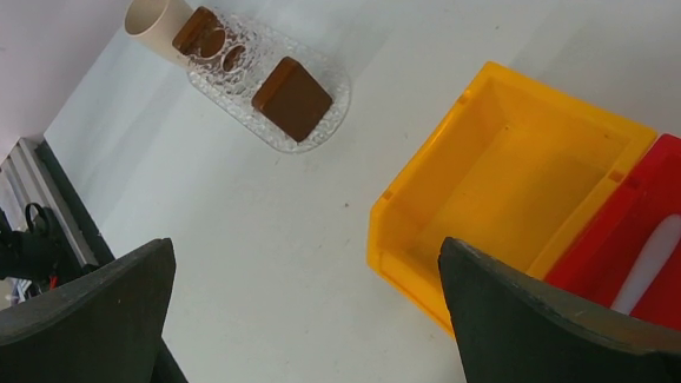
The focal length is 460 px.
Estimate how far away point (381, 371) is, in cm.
38.1
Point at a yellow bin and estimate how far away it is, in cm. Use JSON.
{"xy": [517, 169], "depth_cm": 37.5}
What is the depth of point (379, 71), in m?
0.48
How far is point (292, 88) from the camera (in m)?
0.44
